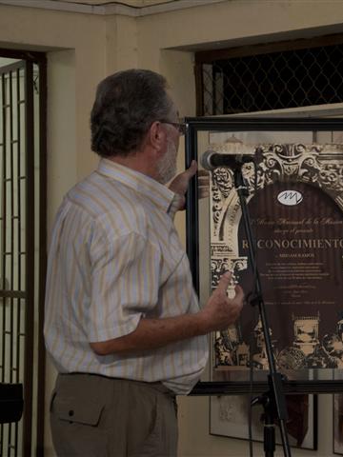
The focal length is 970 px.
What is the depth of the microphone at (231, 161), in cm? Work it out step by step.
Opposite edges: (200, 157), (254, 161)
Real span across the line of sight: about 14.9 cm
Span in pixels = sqrt((254 - 200)^2 + (161 - 157)^2) = 54 px
Depth = focal length * real span / span in pixels = 970 * 14.9 / 54 = 267.6 cm
